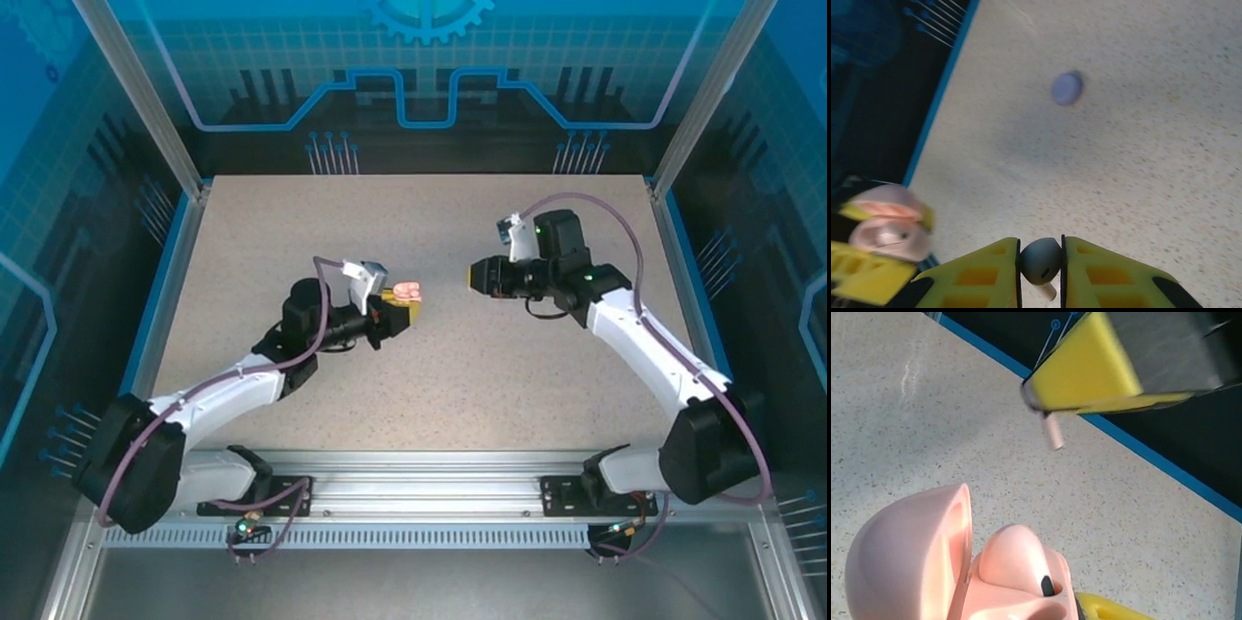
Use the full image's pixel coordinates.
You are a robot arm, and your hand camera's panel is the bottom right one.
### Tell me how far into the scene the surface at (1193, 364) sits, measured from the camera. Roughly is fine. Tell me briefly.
The surface at (1193, 364) lies at roughly 15 cm from the camera.

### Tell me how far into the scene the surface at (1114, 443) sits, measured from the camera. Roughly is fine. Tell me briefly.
The surface at (1114, 443) lies at roughly 67 cm from the camera.

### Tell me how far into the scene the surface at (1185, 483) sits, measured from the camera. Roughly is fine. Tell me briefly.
The surface at (1185, 483) lies at roughly 69 cm from the camera.

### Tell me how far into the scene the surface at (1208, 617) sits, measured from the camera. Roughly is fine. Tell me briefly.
The surface at (1208, 617) lies at roughly 44 cm from the camera.

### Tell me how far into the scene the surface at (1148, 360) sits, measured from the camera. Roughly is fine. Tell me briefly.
The surface at (1148, 360) lies at roughly 15 cm from the camera.

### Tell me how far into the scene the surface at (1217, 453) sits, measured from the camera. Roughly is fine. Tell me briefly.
The surface at (1217, 453) lies at roughly 68 cm from the camera.

